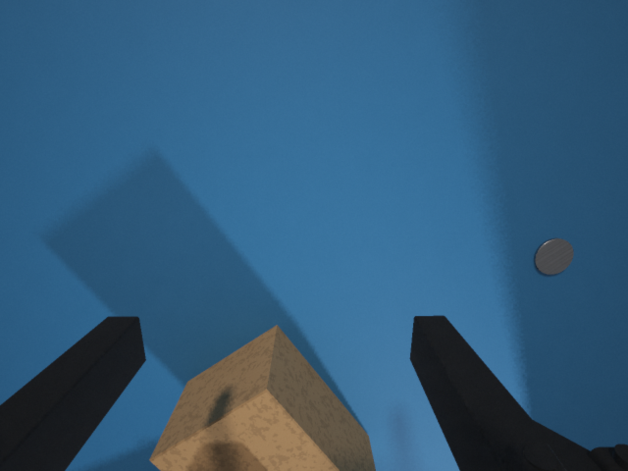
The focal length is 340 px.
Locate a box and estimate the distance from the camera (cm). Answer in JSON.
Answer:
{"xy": [262, 417], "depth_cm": 16.6}

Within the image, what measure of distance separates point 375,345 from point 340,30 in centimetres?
18.7

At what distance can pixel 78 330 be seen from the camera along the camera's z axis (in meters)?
0.22

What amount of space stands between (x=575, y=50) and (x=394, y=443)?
0.888 ft

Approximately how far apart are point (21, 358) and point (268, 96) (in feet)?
0.76

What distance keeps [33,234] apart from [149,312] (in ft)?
0.26

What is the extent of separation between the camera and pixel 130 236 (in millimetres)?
200

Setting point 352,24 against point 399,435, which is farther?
point 399,435

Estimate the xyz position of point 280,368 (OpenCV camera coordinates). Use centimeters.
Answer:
(-1.9, 7.3, 18.6)

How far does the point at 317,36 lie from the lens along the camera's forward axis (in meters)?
0.17

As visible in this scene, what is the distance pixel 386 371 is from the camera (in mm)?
230

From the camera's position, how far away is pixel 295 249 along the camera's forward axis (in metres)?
0.20

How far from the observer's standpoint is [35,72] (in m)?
0.17

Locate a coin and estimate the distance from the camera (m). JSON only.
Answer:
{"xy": [553, 256], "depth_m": 0.206}

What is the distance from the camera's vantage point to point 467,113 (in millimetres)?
184

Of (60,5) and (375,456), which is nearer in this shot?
(60,5)

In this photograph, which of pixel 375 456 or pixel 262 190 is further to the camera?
pixel 375 456

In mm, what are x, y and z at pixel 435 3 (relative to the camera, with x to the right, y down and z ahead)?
(61, -116, 169)

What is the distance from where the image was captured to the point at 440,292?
0.21 m
